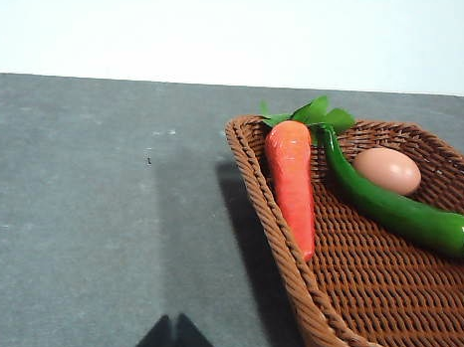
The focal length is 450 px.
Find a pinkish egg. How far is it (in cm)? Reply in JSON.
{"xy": [386, 171], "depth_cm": 39.4}
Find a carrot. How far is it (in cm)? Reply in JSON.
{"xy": [291, 184], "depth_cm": 35.1}
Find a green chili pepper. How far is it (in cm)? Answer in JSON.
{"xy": [391, 207], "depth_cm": 36.1}
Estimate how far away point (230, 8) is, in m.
0.68
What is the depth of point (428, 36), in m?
0.72
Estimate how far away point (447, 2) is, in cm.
69.7
